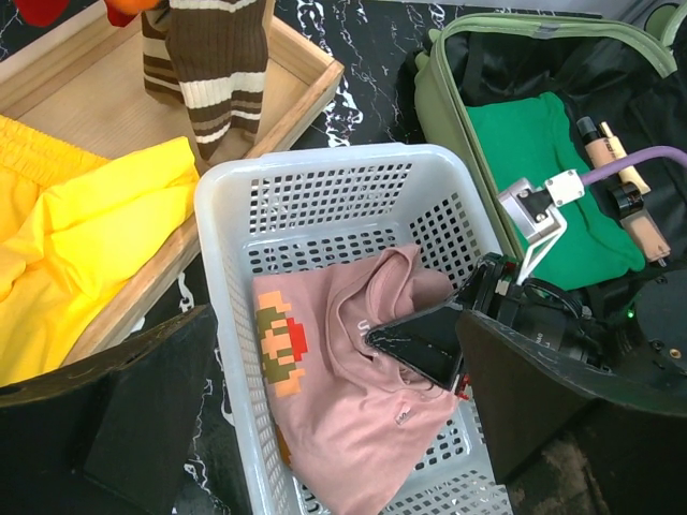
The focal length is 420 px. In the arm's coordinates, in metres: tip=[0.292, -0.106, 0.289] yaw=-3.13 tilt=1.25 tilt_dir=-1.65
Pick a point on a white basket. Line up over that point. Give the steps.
White basket: pixel (304, 209)
Going straight down, the gripper lands at: (264, 380)
Offset right in the picture: about 0.023 m
Offset up in the picture: about 0.160 m
Picture right, in the arm's axes = (cos(yaw), sin(yaw)) = (cos(-3.13), sin(-3.13)) = (-1.000, -0.012)
Picture up, in the arm's axes = (-sin(yaw), cos(yaw)) = (0.012, -1.000)
Move = offset right * picture right + offset up * picture up = 0.023 * (-1.000, -0.012) + 0.160 * (0.012, -1.000) = (-0.021, -0.160) m
Goal = tip + move = (0.292, -0.106) + (-0.021, -0.160) = (0.271, -0.266) m
Distance to move = sqrt((-0.021)^2 + (-0.160)^2) = 0.161 m
Lined up before the move (within 0.02 m)? 0.161 >= 0.02, so no
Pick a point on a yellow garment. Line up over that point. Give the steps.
Yellow garment: pixel (84, 219)
Going straight down, the gripper lands at: (264, 380)
Offset right in the picture: about -0.156 m
Offset up in the picture: about 0.113 m
Picture right, in the arm's axes = (cos(yaw), sin(yaw)) = (cos(-3.13), sin(-3.13)) = (-1.000, -0.012)
Picture up, in the arm's axes = (-sin(yaw), cos(yaw)) = (0.012, -1.000)
Move = offset right * picture right + offset up * picture up = -0.156 * (-1.000, -0.012) + 0.113 * (0.012, -1.000) = (0.157, -0.111) m
Goal = tip + move = (0.292, -0.106) + (0.157, -0.111) = (0.449, -0.217) m
Distance to move = sqrt(0.157^2 + (-0.111)^2) = 0.192 m
Lined up before the move (within 0.02 m)? 0.192 >= 0.02, so no
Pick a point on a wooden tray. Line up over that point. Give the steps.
Wooden tray: pixel (82, 96)
Going straight down, the gripper lands at: (264, 380)
Offset right in the picture: about -0.211 m
Offset up in the picture: about 0.283 m
Picture right, in the arm's axes = (cos(yaw), sin(yaw)) = (cos(-3.13), sin(-3.13)) = (-1.000, -0.012)
Picture up, in the arm's axes = (-sin(yaw), cos(yaw)) = (0.012, -1.000)
Move = offset right * picture right + offset up * picture up = -0.211 * (-1.000, -0.012) + 0.283 * (0.012, -1.000) = (0.214, -0.280) m
Goal = tip + move = (0.292, -0.106) + (0.214, -0.280) = (0.506, -0.386) m
Distance to move = sqrt(0.214^2 + (-0.280)^2) = 0.352 m
Lined up before the move (within 0.02 m)? 0.352 >= 0.02, so no
